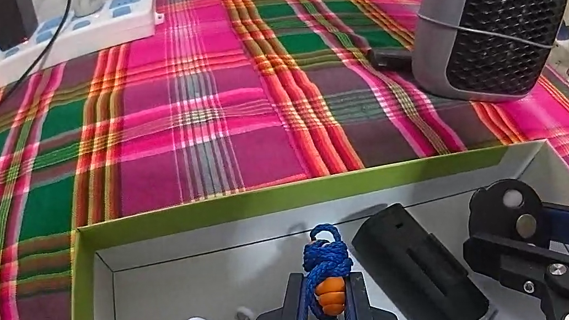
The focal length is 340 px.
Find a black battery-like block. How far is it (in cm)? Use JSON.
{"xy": [424, 280], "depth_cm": 12.4}
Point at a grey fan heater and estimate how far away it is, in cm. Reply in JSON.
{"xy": [490, 10], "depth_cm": 17.3}
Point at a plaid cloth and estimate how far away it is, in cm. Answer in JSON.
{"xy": [192, 109], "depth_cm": 19.7}
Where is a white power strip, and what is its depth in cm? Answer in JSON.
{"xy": [65, 37], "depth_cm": 21.3}
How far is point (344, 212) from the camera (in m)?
0.150
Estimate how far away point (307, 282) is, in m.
0.111
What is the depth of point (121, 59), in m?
0.228
